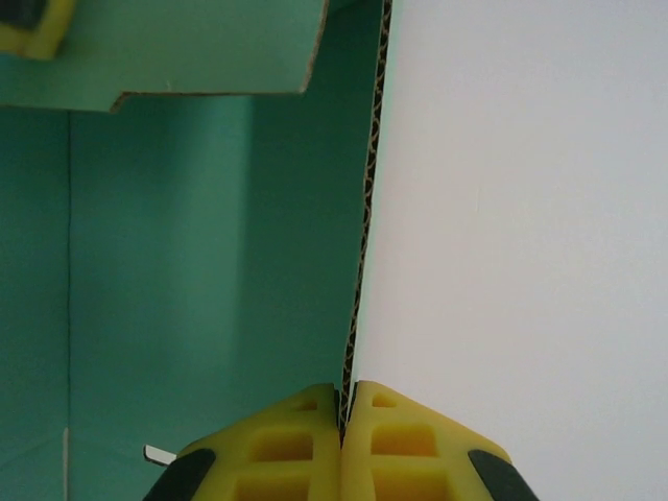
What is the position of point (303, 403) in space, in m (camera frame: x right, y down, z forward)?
(-0.007, 0.031, 0.081)

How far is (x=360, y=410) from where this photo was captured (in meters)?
0.076

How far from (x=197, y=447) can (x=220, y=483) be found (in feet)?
0.035

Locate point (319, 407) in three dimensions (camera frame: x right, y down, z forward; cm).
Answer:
(-0.3, 3.1, 7.9)

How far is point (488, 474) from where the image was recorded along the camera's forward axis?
57 millimetres

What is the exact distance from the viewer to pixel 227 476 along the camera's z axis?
0.190 feet

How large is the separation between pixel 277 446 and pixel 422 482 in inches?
1.05

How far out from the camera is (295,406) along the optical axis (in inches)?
3.13

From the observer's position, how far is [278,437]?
7.2cm

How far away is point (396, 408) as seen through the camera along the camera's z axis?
0.078 meters

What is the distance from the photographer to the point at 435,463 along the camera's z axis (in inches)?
2.35

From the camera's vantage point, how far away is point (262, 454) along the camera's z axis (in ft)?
0.235
